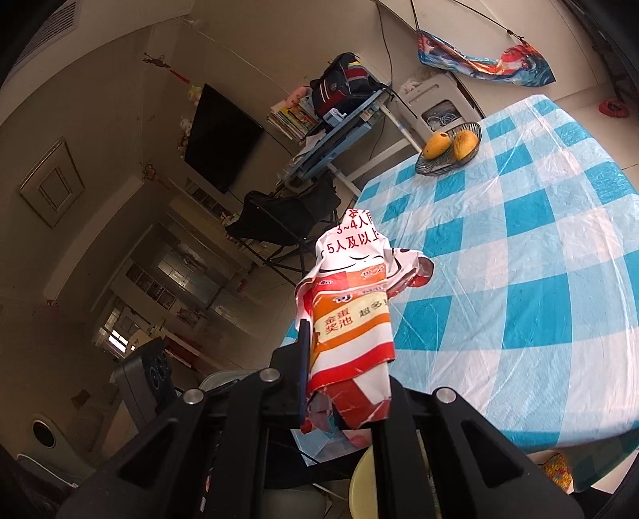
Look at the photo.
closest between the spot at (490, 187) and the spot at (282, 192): the spot at (490, 187)
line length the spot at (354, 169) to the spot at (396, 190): 1.38 m
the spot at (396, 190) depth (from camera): 0.44 m
